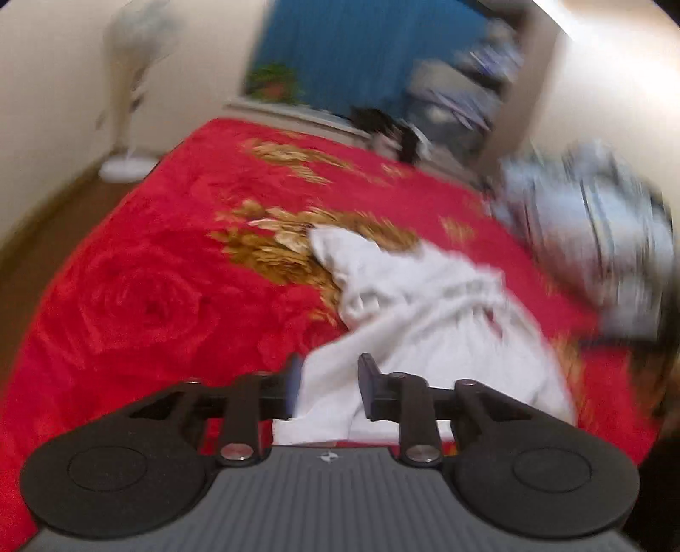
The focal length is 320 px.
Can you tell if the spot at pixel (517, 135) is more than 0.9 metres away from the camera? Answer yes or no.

yes

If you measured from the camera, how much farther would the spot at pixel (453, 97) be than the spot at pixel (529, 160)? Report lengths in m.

0.41 metres

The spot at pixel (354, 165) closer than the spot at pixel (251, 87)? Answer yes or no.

yes

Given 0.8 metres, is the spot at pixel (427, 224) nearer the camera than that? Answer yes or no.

no

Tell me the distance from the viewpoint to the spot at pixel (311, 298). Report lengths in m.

0.46 metres

